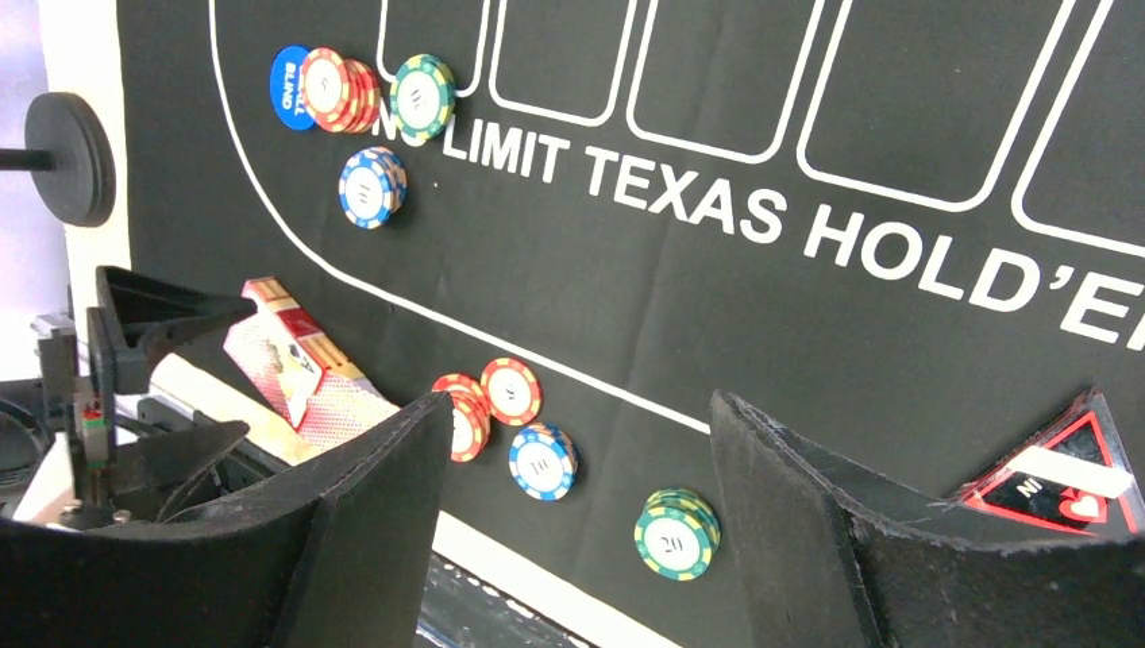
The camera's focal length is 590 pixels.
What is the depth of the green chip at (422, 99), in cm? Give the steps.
Physical size ≈ 4.5 cm
Opposite edges: (422, 54), (422, 143)
Size in pixels = 143 - 54 = 89 px
Distance from the camera = focal length · physical size / size in pixels = 590 · 4.5 / 89 = 29.8 cm
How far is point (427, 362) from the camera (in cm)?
36.3
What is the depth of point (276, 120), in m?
0.378
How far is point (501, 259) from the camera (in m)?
0.320
